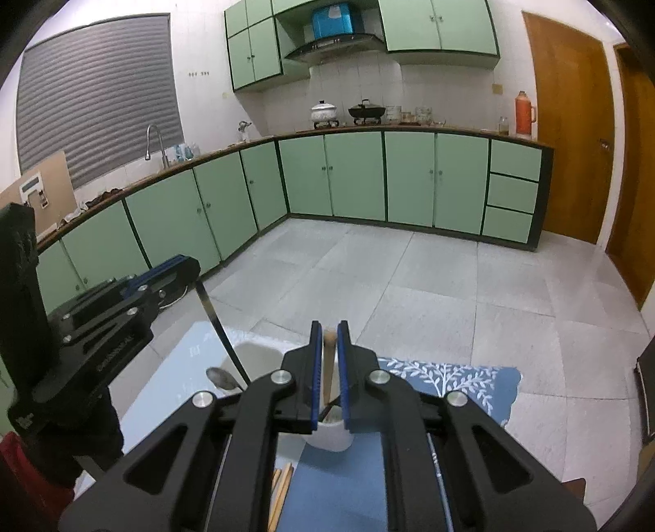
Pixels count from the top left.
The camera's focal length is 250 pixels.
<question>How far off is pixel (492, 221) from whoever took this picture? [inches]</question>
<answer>around 57.2 inches</answer>
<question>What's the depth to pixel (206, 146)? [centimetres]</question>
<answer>around 189.6 centimetres</answer>
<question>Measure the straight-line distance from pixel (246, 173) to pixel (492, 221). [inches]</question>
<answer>around 72.1 inches</answer>
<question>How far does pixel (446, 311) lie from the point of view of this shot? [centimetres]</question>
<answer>around 111.0 centimetres</answer>
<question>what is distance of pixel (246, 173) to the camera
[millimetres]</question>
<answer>around 1753 millimetres</answer>
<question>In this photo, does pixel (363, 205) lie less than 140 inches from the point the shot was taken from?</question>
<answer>yep</answer>
